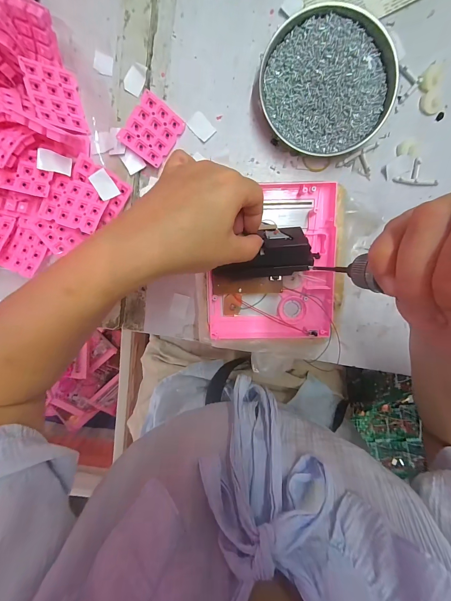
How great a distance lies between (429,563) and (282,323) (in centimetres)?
19.9

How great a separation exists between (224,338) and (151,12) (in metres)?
0.35

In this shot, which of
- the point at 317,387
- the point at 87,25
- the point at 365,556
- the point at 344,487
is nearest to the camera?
the point at 365,556

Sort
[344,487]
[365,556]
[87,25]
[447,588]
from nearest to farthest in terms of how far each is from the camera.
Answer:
[447,588], [365,556], [344,487], [87,25]

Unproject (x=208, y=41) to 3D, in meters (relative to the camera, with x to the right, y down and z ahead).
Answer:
(-0.018, -0.279, 0.273)

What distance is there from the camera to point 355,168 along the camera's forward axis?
297mm

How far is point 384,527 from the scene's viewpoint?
8.09 inches

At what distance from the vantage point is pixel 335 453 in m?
0.26

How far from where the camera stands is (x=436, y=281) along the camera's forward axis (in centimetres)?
9.9

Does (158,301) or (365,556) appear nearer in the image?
(365,556)

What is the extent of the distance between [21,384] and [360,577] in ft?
0.92

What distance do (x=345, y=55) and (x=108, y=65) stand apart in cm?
24.5

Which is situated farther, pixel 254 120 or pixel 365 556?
pixel 254 120

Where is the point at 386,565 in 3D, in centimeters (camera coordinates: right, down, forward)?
(10.9, 17.9, 18.9)

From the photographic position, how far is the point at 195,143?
29.2 cm

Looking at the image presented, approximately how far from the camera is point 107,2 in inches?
10.25

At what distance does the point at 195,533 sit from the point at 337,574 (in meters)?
0.09

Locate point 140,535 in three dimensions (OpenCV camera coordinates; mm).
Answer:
(-57, 157, 185)

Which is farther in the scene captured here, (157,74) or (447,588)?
(157,74)

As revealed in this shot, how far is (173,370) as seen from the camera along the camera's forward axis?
0.40m

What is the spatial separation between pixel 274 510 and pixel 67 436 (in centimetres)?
90.9

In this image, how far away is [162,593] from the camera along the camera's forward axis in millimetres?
159

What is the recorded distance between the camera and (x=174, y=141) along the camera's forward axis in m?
0.29
